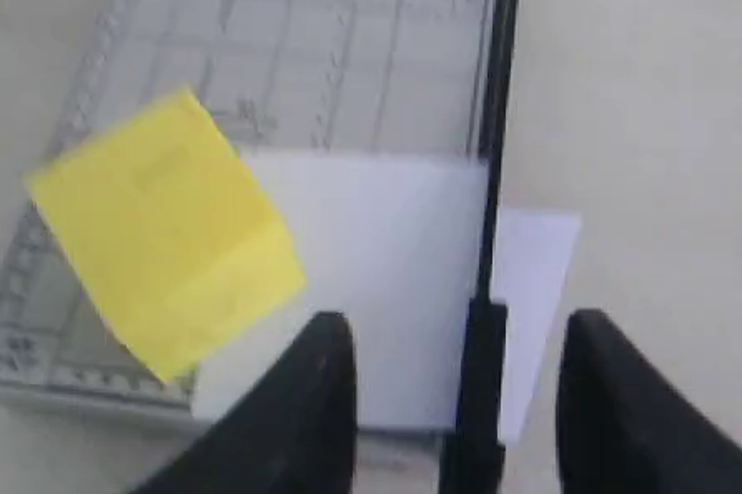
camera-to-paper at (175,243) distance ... 262 millimeters.
